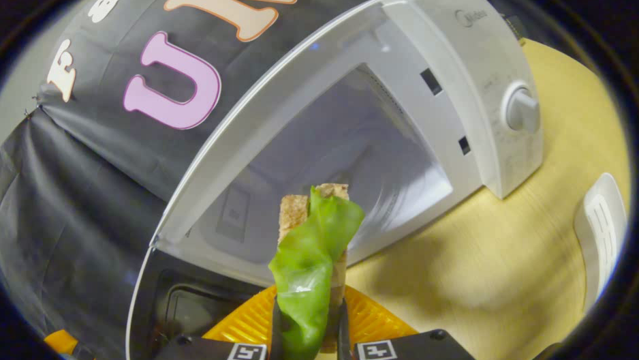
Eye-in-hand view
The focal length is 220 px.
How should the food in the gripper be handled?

Gently, keeping the bread and leaf together.

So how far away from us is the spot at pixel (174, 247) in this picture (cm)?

19.5

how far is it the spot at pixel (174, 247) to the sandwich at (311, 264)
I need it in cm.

18.8

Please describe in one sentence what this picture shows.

A gripper with orange fingers holds bread with a green leaf in front of an open white microwave on a light wooden-coloured table, with a black covering bearing colourful letters behind it.

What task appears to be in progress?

Placing food in a microwave, or removing it.

